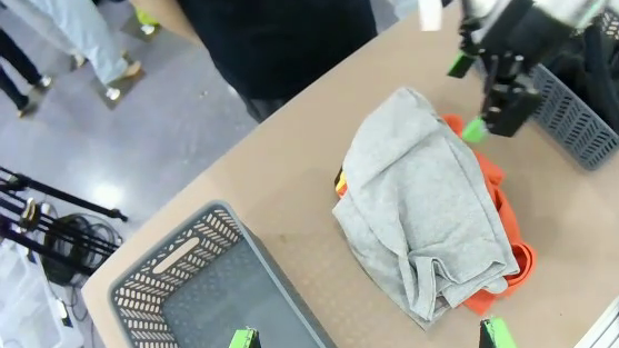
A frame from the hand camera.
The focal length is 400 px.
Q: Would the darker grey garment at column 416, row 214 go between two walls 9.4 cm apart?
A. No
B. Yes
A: A
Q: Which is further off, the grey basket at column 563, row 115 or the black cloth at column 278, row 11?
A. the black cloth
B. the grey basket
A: A
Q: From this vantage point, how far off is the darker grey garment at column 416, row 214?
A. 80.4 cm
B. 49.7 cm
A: B
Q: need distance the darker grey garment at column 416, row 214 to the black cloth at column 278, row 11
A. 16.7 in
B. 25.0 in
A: A
